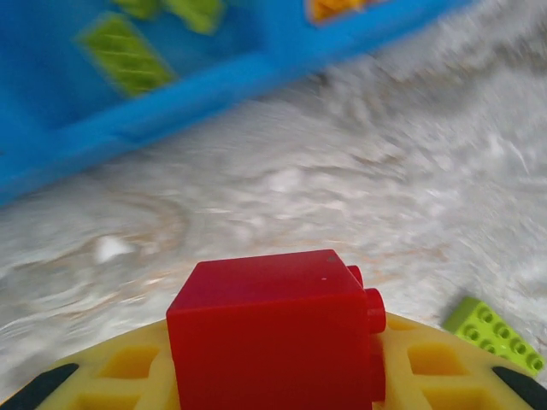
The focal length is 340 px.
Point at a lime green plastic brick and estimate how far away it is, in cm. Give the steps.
Pixel: (116, 46)
Edges: (108, 74), (146, 42)
Size in the image = √((146 - 108)² + (74 - 42)²) = 50 px
Actual size ≈ 3.3 cm
Depth = focal length × actual size / size in the image = 340 × 3.3 / 50 = 22.4 cm
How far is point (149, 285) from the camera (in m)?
0.235
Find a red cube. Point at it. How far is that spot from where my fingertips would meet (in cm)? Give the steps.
Where the fingertips would meet: pixel (282, 331), depth ≈ 9.3 cm
Red cube: pixel (270, 332), depth ≈ 6.3 cm
Ahead = object depth - fingertip depth = 6.3 - 9.3 = -3.0 cm
Right of the fingertips ≈ -0.3 cm
Down from the fingertips ≈ -1.1 cm
Total distance = √(ahead² + right² + down²) = √((-3.0)² + (-0.3)² + (-1.1)²) = 3.2 cm
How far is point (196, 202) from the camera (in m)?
0.242
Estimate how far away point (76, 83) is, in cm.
23.7
